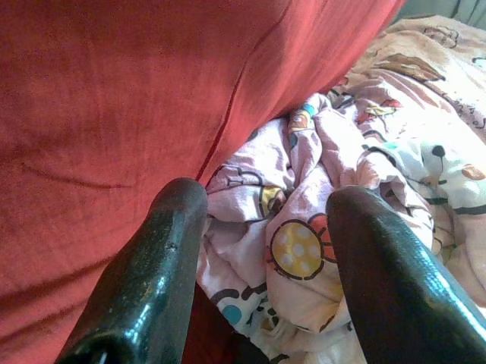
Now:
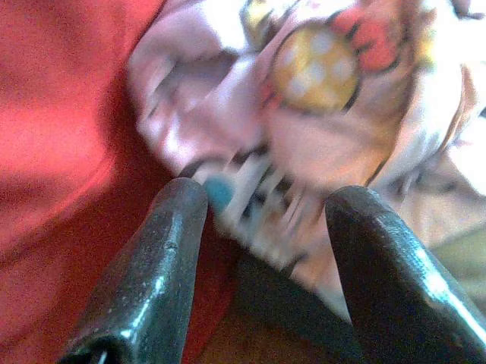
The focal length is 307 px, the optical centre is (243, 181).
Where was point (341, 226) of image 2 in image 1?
on the gripper
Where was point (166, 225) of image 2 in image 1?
on the gripper
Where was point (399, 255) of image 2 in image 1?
on the gripper
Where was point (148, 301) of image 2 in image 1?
on the gripper
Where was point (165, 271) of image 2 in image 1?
on the gripper
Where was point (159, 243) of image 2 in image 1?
on the gripper
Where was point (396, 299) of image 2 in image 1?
on the gripper
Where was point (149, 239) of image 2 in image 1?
on the gripper
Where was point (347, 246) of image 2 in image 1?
on the gripper
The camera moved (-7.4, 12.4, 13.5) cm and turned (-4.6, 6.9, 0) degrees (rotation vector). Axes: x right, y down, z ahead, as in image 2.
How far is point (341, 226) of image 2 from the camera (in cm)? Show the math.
In image 1: it moves with the camera, so can't triangulate
Depth ≈ 9.1 cm
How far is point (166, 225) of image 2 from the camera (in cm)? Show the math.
In image 1: it moves with the camera, so can't triangulate
Depth ≈ 6.9 cm
